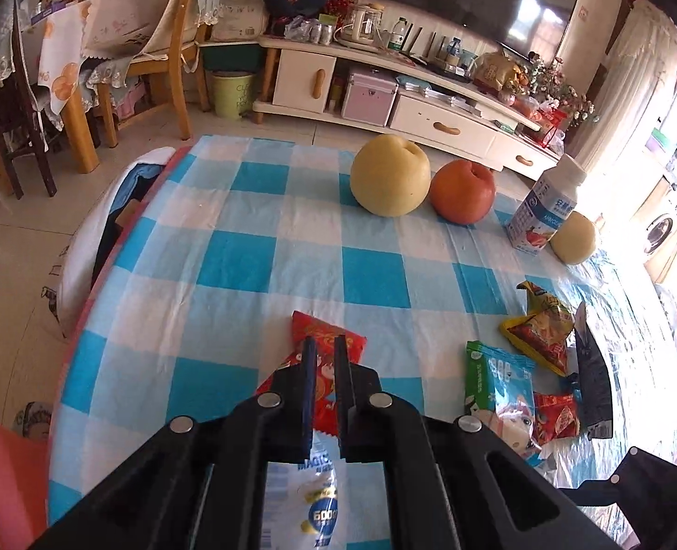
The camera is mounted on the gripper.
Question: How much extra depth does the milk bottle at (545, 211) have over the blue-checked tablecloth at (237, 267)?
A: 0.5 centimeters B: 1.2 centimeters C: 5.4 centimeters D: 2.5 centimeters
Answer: C: 5.4 centimeters

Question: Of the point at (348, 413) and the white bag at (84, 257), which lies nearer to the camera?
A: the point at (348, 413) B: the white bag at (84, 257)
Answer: A: the point at (348, 413)

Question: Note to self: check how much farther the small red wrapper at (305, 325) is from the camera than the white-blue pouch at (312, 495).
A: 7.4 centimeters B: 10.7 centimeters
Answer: A: 7.4 centimeters

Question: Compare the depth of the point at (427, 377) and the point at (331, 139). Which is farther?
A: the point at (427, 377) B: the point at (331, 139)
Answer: B: the point at (331, 139)

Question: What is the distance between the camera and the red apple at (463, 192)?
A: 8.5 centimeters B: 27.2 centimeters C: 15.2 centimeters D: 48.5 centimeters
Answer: B: 27.2 centimeters

